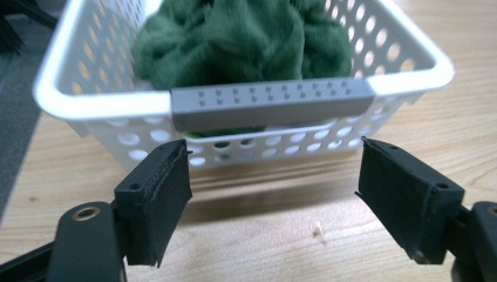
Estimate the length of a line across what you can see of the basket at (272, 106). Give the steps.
Physical size ≈ 16.4 cm
Edge pixels: (34, 85), (444, 85)
Apparent size = 444 − 34 = 410 px
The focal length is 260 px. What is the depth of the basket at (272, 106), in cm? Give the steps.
Depth = focal length × physical size / apparent size = 260 × 16.4 / 410 = 10.4 cm
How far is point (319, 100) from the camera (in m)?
0.101
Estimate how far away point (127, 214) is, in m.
0.066
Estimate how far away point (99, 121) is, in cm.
9.1
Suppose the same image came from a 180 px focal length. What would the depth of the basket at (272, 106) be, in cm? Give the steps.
Depth = focal length × physical size / apparent size = 180 × 16.4 / 410 = 7.2 cm
